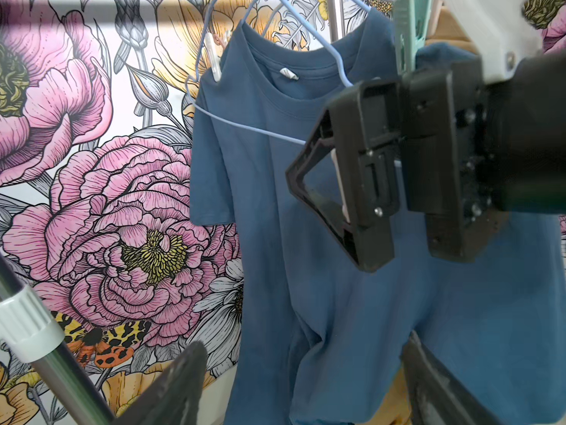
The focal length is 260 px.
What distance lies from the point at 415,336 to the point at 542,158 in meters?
0.188

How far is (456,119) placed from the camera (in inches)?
3.51

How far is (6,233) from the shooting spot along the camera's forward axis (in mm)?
373

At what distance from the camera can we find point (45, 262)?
15.71 inches

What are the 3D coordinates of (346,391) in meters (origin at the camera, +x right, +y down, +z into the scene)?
(0.079, 0.205, 0.310)

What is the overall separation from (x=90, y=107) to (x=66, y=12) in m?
0.108

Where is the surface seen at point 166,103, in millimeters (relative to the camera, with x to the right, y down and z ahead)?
(-184, -164, 434)

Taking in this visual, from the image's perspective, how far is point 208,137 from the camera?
1.336ft

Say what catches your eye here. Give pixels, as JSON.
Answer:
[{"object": "beige clothespin", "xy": [213, 59]}, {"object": "pale blue wire hanger", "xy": [250, 128]}]

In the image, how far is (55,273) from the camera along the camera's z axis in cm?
40.8

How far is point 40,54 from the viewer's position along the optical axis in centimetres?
35.2

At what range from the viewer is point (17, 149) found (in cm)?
36.0

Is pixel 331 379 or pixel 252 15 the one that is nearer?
pixel 331 379

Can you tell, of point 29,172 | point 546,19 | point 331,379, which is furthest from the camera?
point 546,19

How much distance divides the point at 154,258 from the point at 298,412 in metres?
0.329

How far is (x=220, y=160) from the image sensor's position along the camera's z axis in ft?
1.374

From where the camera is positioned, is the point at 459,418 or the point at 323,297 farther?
the point at 323,297

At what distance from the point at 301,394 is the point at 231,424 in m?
0.170
